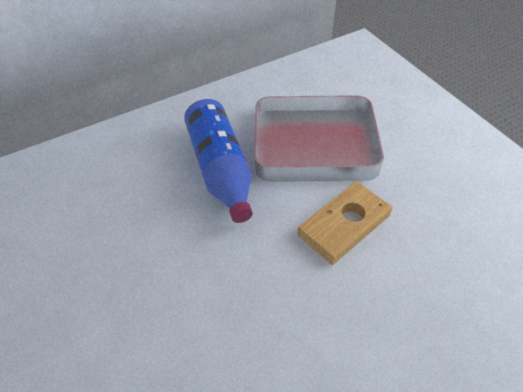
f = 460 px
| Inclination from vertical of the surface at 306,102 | 0 degrees |
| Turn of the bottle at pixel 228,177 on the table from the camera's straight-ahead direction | 17 degrees |
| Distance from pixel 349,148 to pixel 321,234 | 19 centimeters |
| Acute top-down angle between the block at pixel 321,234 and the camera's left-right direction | 42 degrees |
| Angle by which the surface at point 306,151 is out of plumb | 90 degrees |
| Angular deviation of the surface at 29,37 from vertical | 0 degrees |
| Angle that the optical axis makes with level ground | 51 degrees |
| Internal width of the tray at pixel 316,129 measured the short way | 16 centimeters |
